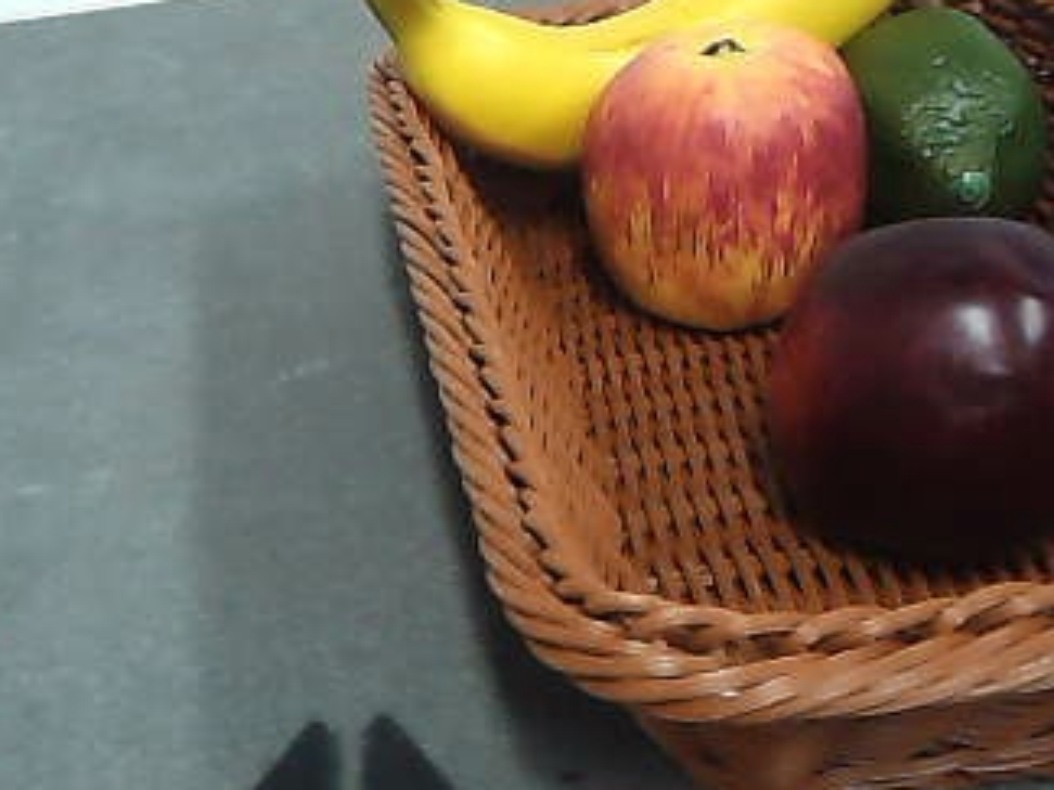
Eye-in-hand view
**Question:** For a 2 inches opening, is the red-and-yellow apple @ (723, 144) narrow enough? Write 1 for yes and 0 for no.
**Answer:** 0

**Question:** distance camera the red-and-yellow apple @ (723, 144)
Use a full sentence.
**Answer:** The image puts the red-and-yellow apple @ (723, 144) at a depth of 13 inches.

